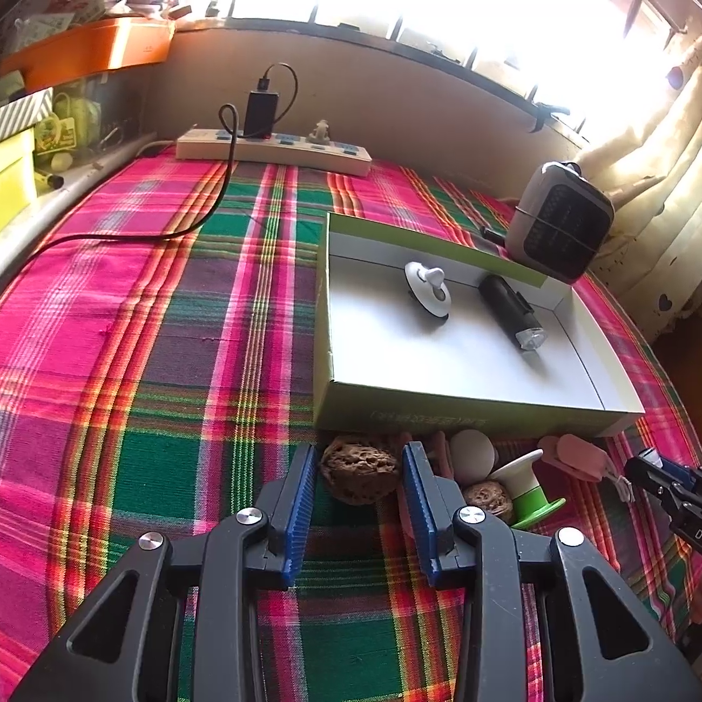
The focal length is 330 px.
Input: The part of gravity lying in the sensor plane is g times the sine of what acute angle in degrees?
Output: 44°.
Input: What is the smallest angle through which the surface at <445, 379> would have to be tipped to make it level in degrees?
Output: 1°.
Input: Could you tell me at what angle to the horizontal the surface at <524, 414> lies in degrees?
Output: 89°.
